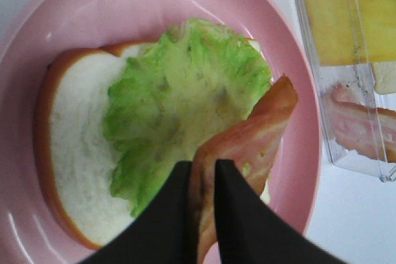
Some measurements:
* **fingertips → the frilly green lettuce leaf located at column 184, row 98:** 0.056 meters
